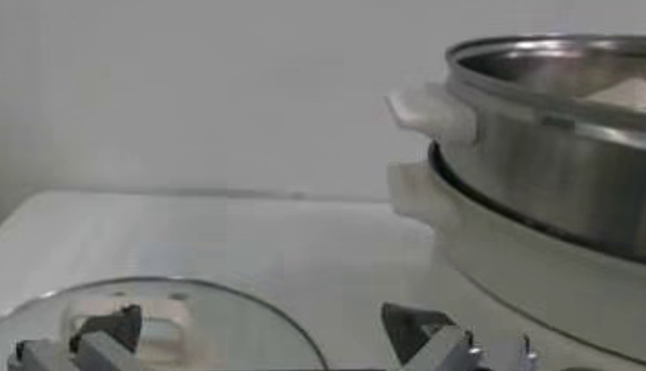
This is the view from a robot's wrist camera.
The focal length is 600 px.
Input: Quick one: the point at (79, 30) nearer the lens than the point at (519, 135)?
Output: no
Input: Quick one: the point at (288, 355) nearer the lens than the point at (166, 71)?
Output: yes
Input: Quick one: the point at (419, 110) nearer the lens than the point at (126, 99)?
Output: yes
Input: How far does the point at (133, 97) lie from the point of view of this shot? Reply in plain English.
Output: 69.0 cm, roughly.
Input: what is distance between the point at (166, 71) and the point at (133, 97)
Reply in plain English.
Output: Looks like 5.2 cm.
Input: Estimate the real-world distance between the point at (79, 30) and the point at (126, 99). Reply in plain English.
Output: approx 9.5 cm
